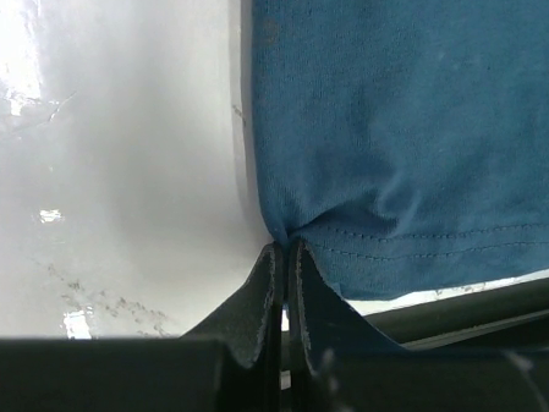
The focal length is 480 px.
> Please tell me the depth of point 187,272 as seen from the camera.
approximately 14.7 cm
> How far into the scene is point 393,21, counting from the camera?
approximately 12.8 cm
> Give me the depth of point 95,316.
approximately 14.5 cm
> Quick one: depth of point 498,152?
approximately 15.9 cm
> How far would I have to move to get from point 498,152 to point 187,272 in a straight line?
approximately 11.0 cm
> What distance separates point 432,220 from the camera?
approximately 16.1 cm
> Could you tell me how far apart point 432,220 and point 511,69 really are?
approximately 5.5 cm
